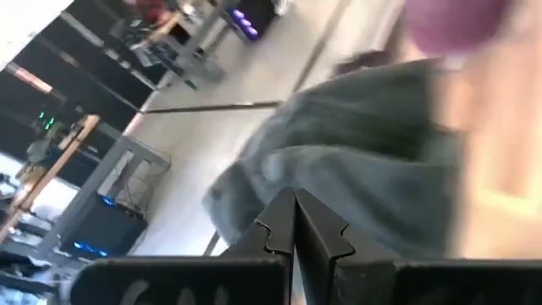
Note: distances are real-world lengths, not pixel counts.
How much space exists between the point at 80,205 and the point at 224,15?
246.4 centimetres

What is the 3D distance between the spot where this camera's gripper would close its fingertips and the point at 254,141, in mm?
88

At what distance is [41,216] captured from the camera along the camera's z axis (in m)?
2.531

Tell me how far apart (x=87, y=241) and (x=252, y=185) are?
273.5cm

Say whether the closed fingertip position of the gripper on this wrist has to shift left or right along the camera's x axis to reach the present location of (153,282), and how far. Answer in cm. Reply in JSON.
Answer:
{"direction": "left", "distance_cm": 2.5}

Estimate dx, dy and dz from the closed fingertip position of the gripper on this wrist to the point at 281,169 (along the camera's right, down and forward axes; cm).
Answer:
(-0.5, -1.1, 5.7)

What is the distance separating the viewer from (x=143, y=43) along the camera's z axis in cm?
316.1

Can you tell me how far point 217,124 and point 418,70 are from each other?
267.6cm

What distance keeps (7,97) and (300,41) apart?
127.67 inches

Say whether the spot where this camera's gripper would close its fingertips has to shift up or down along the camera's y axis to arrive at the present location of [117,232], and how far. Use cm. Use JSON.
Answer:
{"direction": "down", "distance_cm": 66.7}

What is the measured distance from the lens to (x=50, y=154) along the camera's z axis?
2243 mm

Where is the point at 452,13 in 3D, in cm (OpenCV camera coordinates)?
(22.6, -17.8, 34.1)

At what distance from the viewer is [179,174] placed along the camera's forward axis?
2669 mm

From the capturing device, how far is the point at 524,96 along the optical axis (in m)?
0.288

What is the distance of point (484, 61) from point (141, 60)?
4058mm

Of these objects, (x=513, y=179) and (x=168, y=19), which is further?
(x=168, y=19)

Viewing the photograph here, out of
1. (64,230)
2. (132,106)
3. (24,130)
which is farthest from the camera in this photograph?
(132,106)

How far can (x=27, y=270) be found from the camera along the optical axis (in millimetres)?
2652

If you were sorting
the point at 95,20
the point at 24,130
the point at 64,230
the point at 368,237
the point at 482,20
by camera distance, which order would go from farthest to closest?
the point at 95,20, the point at 24,130, the point at 64,230, the point at 482,20, the point at 368,237

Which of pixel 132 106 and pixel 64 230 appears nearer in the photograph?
pixel 64 230

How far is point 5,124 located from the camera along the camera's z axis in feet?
9.603

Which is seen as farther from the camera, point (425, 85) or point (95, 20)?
point (95, 20)

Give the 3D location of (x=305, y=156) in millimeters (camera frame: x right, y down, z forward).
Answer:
(19, 1, 164)

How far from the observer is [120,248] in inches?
96.54

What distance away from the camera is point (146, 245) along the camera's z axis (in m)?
2.349

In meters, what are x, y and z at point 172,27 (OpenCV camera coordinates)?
(-1.034, -1.308, 2.791)

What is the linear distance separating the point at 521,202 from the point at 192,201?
2.256m
